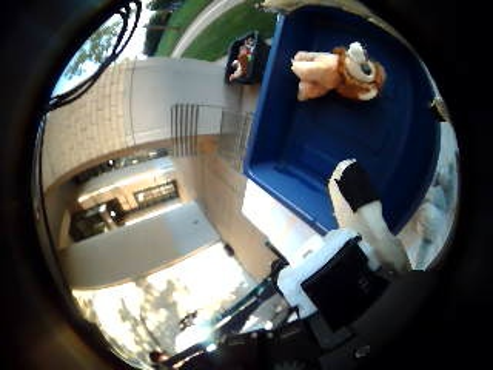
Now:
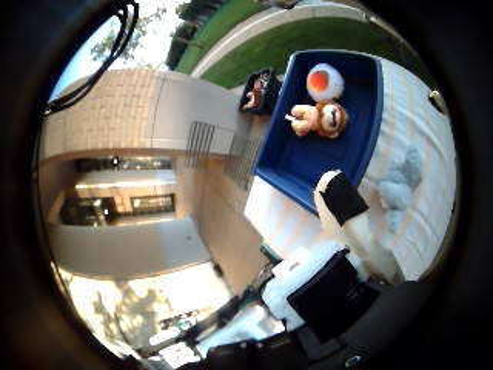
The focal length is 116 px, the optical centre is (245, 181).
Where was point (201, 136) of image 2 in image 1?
[184, 119]
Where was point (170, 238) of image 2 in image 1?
[178, 225]
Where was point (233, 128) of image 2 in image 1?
[221, 104]
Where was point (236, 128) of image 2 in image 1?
[224, 103]
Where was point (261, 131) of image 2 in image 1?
[253, 103]
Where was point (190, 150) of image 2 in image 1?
[176, 137]
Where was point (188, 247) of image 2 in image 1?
[197, 231]
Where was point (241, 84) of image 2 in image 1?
[224, 54]
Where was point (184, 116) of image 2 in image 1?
[162, 102]
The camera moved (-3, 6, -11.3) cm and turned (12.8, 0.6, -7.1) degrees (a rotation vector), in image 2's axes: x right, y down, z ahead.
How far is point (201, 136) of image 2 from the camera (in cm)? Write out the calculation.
Match in image 1: (184, 119)
Lens distortion: too large to triangulate
Depth ~ 115.0 cm
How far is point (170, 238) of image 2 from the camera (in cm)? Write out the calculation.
Match in image 1: (178, 225)
Lens distortion: too large to triangulate
Depth ~ 305.7 cm
